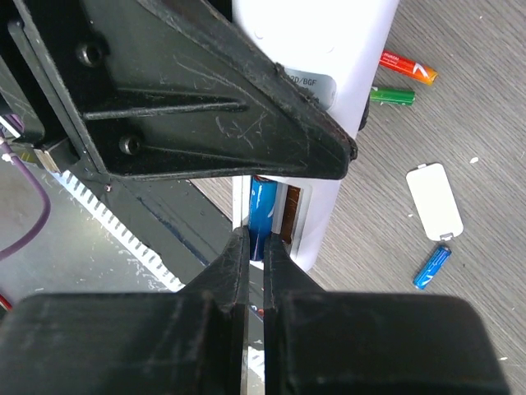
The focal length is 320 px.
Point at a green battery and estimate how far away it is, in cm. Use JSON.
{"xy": [384, 95], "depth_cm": 23.2}
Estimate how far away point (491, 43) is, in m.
0.210
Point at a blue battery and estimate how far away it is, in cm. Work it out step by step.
Location: (442, 253)
Edges: (416, 287), (446, 247)
Apparent span = sqrt((446 - 416)**2 + (287 - 247)**2) = 50 px
Actual span ~ 4.3 cm
Distance = focal length * actual span / apparent span = 320 * 4.3 / 50 = 27.5 cm
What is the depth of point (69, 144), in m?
0.103
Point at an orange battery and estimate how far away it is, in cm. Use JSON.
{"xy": [391, 61], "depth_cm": 22.3}
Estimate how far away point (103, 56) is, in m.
0.093
